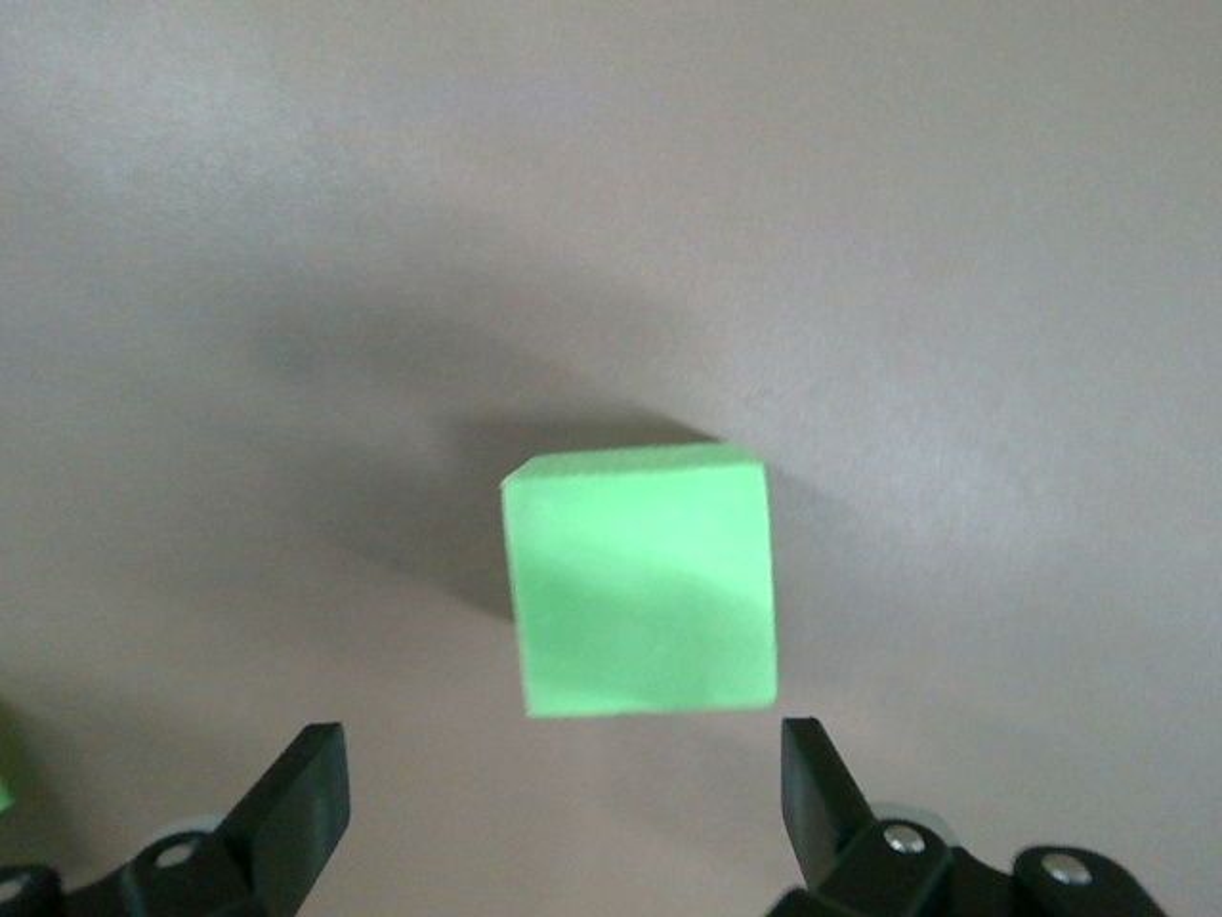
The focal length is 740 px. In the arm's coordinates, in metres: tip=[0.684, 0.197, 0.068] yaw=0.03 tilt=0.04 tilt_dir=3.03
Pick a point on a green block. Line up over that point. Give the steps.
Green block: pixel (638, 549)
Going straight down, the gripper lands at: (572, 702)
Gap right in the image ~ 0.016 m
Gap up in the image ~ 0.039 m
Image right, in the arm's axes = (cos(yaw), sin(yaw)) = (cos(0.03), sin(0.03)) = (1.000, 0.030)
Image up, in the arm's axes = (-sin(yaw), cos(yaw)) = (-0.030, 1.000)
Move = gap right * image right + gap up * image up = 0.016 * (1.000, 0.030) + 0.039 * (-0.030, 1.000) = (0.015, 0.039) m
Goal = tip + move = (0.684, 0.197) + (0.015, 0.039) = (0.699, 0.236) m
Length of the move = sqrt(0.015**2 + 0.039**2) = 0.042 m
Already lined up (within 0.02 m)? 0.042 >= 0.02, so no
